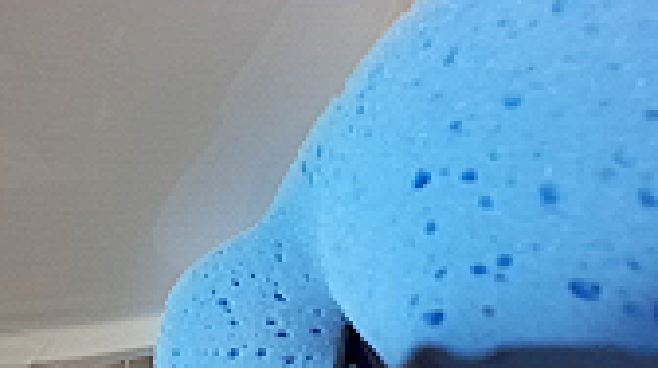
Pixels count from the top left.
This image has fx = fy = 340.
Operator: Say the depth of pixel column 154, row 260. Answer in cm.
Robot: 16.8 cm
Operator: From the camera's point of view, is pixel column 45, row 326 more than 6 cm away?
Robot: yes
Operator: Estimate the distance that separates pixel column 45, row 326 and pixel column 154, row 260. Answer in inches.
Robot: 2.1 in
